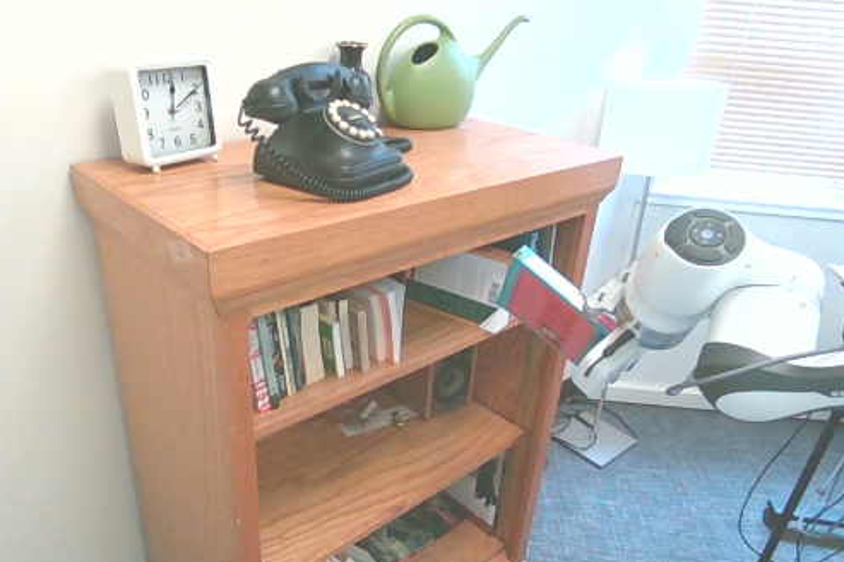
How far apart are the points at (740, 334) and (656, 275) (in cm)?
9.4
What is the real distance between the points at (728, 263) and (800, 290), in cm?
8.2
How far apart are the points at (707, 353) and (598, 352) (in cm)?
14.6
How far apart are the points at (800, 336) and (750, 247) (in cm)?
9.3
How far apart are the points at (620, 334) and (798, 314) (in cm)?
19.3
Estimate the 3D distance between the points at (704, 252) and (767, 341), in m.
0.10
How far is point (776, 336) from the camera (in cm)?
63.4
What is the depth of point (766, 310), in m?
0.65
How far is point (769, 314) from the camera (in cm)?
64.6
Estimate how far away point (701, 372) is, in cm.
66.4
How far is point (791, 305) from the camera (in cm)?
64.8
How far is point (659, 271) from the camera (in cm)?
68.0
